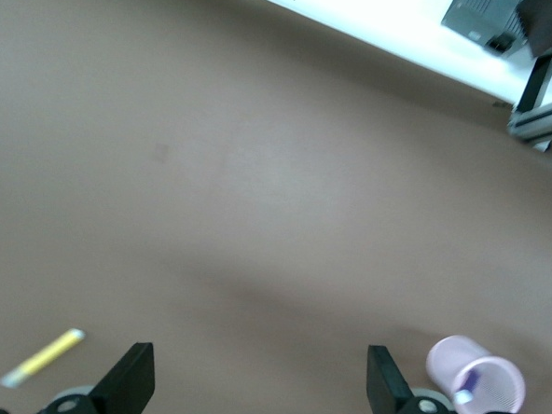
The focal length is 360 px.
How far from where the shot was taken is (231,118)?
555mm

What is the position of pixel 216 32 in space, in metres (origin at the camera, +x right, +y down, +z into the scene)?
(-0.090, -0.266, 0.556)

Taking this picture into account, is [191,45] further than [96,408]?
Yes

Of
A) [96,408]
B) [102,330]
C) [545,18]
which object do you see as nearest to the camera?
[96,408]

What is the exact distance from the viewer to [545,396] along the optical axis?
544 millimetres

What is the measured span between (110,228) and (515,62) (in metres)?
0.68

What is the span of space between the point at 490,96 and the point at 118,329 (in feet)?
2.22

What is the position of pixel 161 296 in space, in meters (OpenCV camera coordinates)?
(-0.175, 0.137, 0.554)

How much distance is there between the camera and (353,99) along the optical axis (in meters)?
0.55

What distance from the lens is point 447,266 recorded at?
54.7cm

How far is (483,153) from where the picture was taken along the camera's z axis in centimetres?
54.8

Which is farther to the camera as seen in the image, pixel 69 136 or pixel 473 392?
pixel 69 136

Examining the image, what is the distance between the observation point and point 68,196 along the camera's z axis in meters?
0.56

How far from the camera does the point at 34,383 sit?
555 millimetres

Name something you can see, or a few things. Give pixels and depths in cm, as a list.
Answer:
- holder [476, 379]: 49.0 cm
- yellow pen [45, 356]: 54.4 cm

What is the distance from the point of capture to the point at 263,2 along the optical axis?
556mm

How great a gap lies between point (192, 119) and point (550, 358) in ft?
2.19

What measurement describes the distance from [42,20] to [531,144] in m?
0.77
